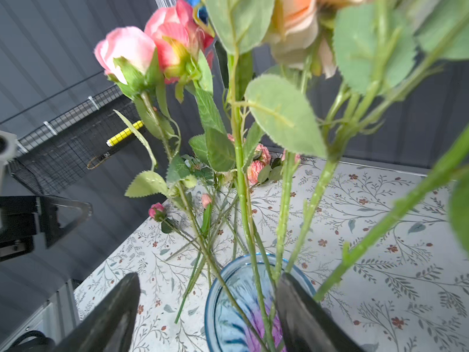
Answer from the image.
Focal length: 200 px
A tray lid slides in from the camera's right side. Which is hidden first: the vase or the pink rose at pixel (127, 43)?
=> the vase
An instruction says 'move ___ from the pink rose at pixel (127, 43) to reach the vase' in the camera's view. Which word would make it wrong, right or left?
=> left
